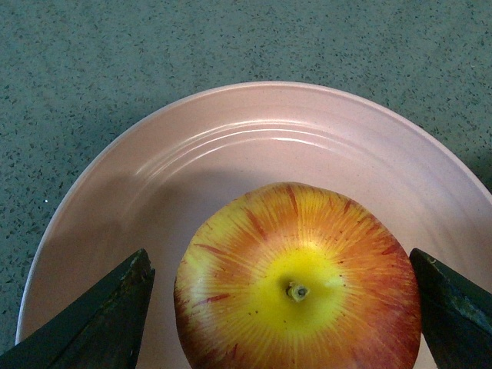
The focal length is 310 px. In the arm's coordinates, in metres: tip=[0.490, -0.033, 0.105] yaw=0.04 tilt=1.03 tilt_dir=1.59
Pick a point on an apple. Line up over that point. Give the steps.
Apple: at (298, 288)
Spot straight below the gripper: (272, 253)
Offset right in the picture ≈ 0.002 m
Offset up in the picture ≈ -0.015 m
Picture right, in the arm's axes = (cos(yaw), sin(yaw)) = (cos(0.04), sin(0.04)) = (0.999, 0.040)
Picture up, in the arm's axes = (-sin(yaw), cos(yaw)) = (-0.040, 0.999)
Move = offset right × picture right + offset up × picture up = 0.002 × (0.999, 0.040) + (-0.015) × (-0.040, 0.999) = (0.003, -0.015) m
Target = tip + move = (0.490, -0.033) + (0.003, -0.015) = (0.493, -0.048) m
Length of the move = √(0.003² + (-0.015)²) = 0.015 m
Lined up to begin with (within 0.02 m)? 0.015 < 0.02, so yes
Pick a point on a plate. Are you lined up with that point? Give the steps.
Plate: at (231, 146)
Spot straight below the gripper: (272, 253)
Offset right in the picture ≈ -0.015 m
Offset up in the picture ≈ 0.066 m
Picture right, in the arm's axes = (cos(yaw), sin(yaw)) = (cos(0.04), sin(0.04)) = (0.999, 0.040)
Picture up, in the arm's axes = (-sin(yaw), cos(yaw)) = (-0.040, 0.999)
Move = offset right × picture right + offset up × picture up = -0.015 × (0.999, 0.040) + 0.066 × (-0.040, 0.999) = (-0.018, 0.065) m
Target = tip + move = (0.490, -0.033) + (-0.018, 0.065) = (0.472, 0.032) m
Length of the move = √((-0.018)² + 0.065²) = 0.067 m
Lined up (within 0.02 m)? 0.067 ≥ 0.02, so no
